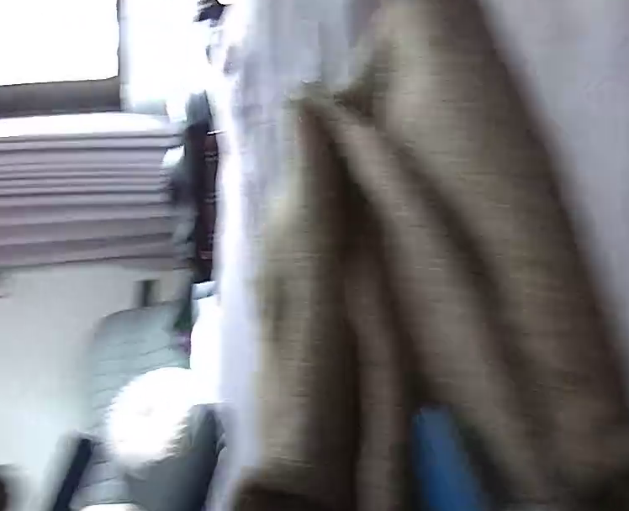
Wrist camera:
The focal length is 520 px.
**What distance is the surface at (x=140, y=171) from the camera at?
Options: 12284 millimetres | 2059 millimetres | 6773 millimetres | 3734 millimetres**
2059 millimetres

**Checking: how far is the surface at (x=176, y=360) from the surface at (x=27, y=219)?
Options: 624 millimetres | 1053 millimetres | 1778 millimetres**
1053 millimetres

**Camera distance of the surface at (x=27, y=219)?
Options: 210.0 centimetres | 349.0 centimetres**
210.0 centimetres

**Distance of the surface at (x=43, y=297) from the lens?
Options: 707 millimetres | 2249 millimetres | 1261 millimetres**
2249 millimetres

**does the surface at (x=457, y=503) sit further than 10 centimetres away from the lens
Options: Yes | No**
No

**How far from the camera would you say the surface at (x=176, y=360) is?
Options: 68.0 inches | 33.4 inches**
68.0 inches

